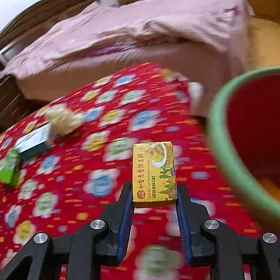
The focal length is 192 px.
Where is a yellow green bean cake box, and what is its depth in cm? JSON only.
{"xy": [154, 171], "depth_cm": 11.4}
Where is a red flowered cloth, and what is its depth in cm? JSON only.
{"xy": [86, 161], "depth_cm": 23.5}
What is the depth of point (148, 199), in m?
0.103
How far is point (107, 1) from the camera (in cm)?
261.1
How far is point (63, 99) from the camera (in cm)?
39.0
